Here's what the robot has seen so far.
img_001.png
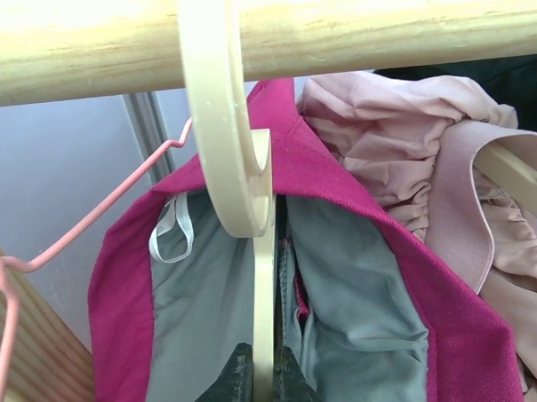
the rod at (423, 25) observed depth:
8 cm
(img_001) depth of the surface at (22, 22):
8 cm
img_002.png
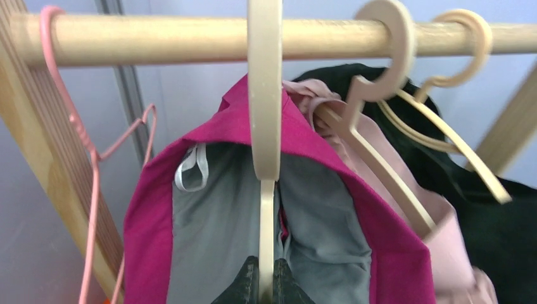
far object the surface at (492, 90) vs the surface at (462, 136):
the surface at (462, 136)
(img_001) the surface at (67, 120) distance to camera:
39 cm
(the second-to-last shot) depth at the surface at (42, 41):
8 cm
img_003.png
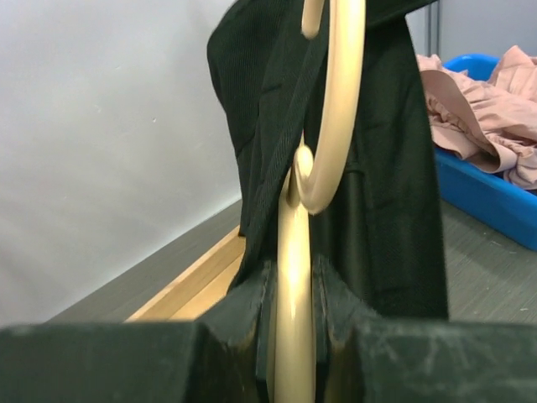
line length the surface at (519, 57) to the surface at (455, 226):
32 cm
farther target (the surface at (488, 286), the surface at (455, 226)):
the surface at (455, 226)
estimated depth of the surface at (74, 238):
68 cm
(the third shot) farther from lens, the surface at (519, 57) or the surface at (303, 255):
the surface at (519, 57)
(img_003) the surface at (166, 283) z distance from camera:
68 cm
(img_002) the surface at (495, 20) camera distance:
46 cm
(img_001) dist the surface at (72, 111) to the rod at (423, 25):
40 cm
